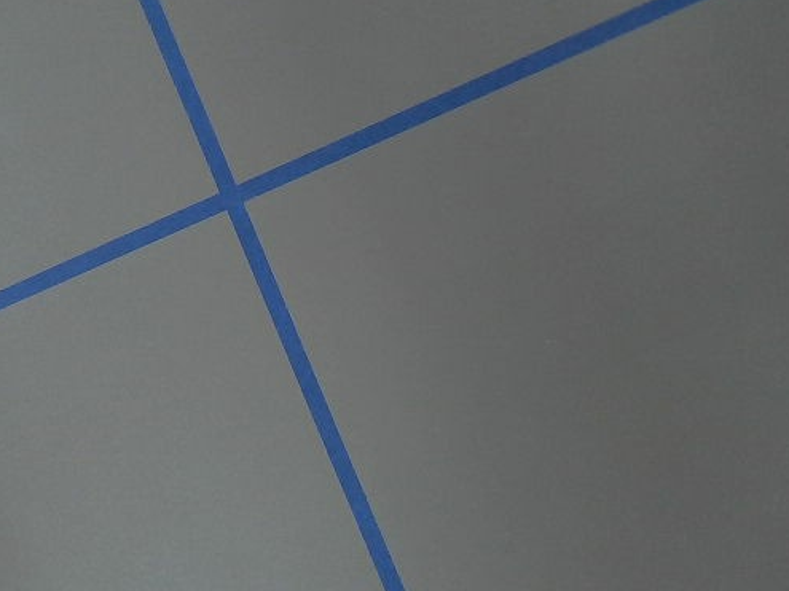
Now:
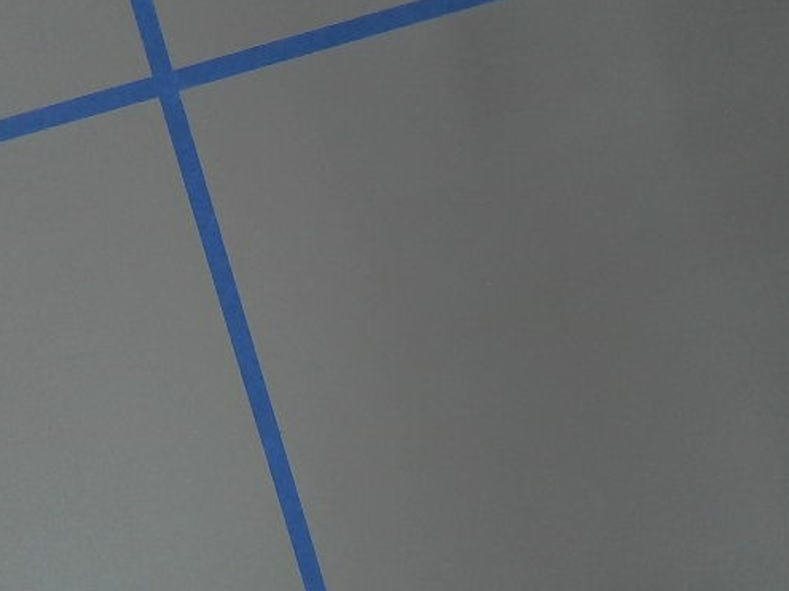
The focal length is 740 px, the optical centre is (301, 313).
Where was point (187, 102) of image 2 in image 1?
[251, 211]
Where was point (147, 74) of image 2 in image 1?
[215, 191]
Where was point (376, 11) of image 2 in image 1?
[411, 107]
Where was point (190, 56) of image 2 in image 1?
[250, 171]
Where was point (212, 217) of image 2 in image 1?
[284, 309]
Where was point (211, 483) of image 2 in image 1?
[309, 548]
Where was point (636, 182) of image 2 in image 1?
[684, 229]
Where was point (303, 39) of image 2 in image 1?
[347, 141]
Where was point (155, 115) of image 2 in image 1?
[225, 226]
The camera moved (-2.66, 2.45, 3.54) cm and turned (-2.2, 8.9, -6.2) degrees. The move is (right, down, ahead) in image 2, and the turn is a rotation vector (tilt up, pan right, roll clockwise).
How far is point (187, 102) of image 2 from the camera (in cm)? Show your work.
Same point in image 1: (251, 211)
Lens distortion: small
With the camera's turn undone = (251, 211) rotated by (2.2, -8.9, 6.2) degrees = (146, 168)
Shift in y = 168 - 102 = 66 px
Pixels from centre = 168 - 313 = -145 px
Depth = (focal length · move down - pixels from centre · move ahead) / shift = (740 · 2.45 - (-145) · 3.54) / 66 = (1813 - (-513.3)) / 66 = 2326.3 / 66 = 35.2 cm
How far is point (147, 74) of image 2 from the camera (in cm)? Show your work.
Same point in image 1: (215, 191)
Lens distortion: small
With the camera's turn undone = (215, 191) rotated by (2.2, -8.9, 6.2) degrees = (110, 142)
Shift in y = 142 - 74 = 68 px
Pixels from centre = 142 - 313 = -171 px
Depth = (focal length · move down - pixels from centre · move ahead) / shift = (740 · 2.45 - (-171) · 3.54) / 68 = (1813 - (-605.34)) / 68 = 2418.34 / 68 = 35.6 cm
